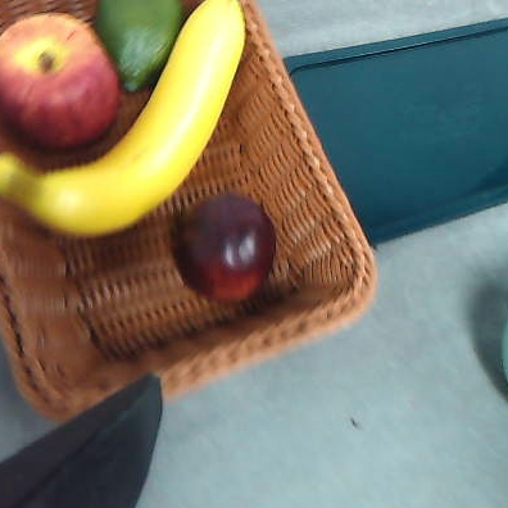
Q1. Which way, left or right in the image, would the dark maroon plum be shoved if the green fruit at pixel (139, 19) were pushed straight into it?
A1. Right.

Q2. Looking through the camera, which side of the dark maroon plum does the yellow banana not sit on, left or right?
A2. Right.

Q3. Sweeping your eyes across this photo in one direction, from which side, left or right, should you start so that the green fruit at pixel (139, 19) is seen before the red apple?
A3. Right.

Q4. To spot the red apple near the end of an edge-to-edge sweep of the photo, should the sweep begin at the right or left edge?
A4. Right.

